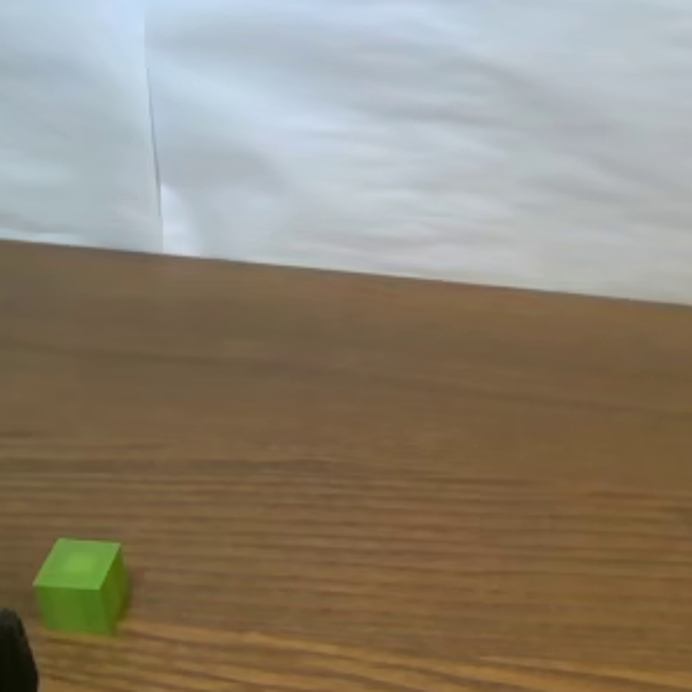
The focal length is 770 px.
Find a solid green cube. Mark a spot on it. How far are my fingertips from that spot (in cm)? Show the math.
Where the fingertips would meet: pixel (404, 655), depth: about 9.9 cm
Solid green cube: pixel (82, 583), depth: about 29.6 cm
Ahead = object depth - fingertip depth = 29.6 - 9.9 = 19.7 cm
Right of the fingertips: about -12.5 cm
Down from the fingertips: about 3.3 cm
Total distance = sqrt(ahead^2 + right^2 + down^2) = sqrt(19.7^2 + (-12.5)^2 + 3.3^2) = 23.6 cm
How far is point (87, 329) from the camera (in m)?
0.52
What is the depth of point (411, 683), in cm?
29.7
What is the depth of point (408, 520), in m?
0.38
